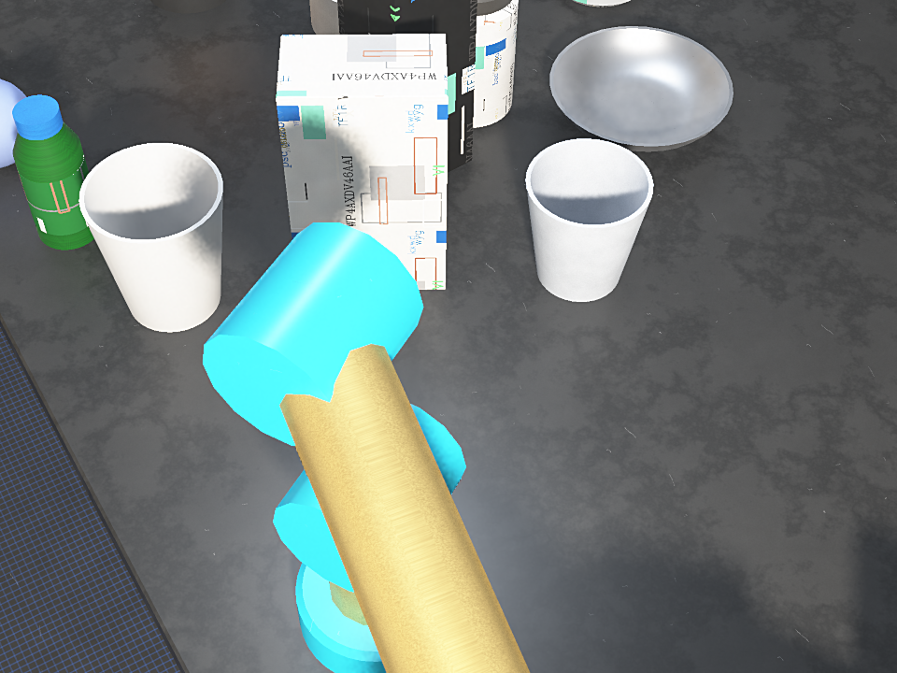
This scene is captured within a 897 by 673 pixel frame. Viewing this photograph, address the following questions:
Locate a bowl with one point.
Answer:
(641, 88)

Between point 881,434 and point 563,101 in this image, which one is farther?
point 563,101

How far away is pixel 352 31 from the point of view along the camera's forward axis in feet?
3.051

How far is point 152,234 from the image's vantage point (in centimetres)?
92.5

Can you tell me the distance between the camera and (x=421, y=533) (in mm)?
538

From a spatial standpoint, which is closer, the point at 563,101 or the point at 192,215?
the point at 192,215

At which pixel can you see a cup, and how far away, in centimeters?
(585, 197), 94.0 centimeters

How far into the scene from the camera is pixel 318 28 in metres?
1.104

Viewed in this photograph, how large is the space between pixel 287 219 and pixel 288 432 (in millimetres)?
405

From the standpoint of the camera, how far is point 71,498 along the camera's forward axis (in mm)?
1658

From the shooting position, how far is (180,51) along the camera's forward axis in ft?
3.603

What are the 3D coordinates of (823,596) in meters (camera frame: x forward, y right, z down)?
(0.791, 0.220, 0.152)

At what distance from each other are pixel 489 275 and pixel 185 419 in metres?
0.234

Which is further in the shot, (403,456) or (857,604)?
(857,604)

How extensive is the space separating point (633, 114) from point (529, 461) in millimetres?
335

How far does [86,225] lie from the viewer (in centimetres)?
95.1

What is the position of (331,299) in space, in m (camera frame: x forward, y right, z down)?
(0.574, -0.050, -0.016)

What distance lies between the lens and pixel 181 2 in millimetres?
1121

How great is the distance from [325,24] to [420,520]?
645 millimetres
